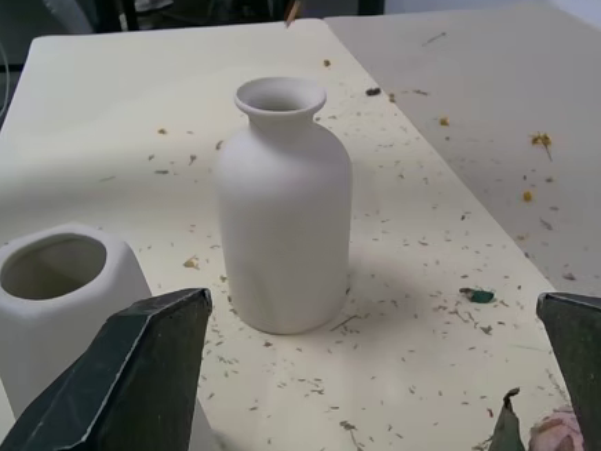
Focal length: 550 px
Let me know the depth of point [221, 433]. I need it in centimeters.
27.2 cm.
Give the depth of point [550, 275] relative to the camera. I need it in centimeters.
36.7 cm.
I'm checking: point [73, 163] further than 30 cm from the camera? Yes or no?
Yes.
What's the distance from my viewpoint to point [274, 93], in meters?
0.290 m.
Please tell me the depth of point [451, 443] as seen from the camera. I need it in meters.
0.267 m.
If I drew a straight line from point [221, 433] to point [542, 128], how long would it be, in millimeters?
439 mm.
